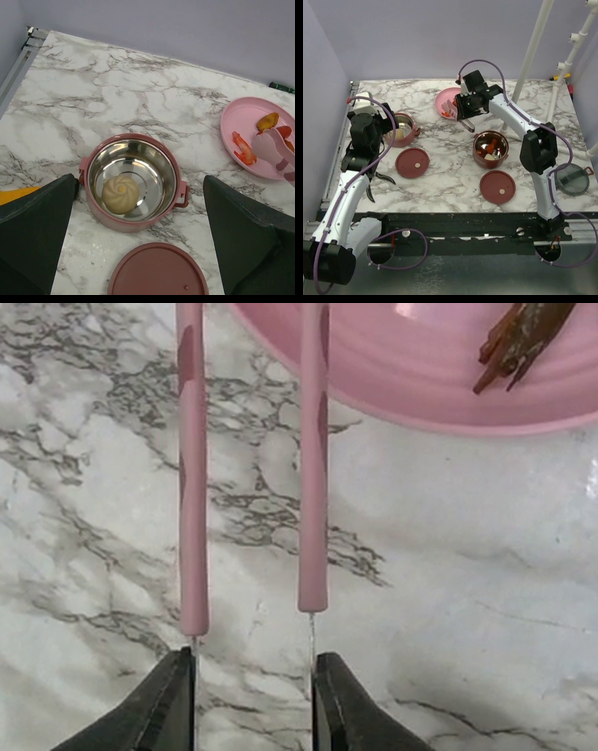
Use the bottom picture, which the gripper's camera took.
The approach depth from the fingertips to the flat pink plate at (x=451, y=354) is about 109 millimetres.
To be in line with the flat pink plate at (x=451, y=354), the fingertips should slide 59 millimetres to the right.
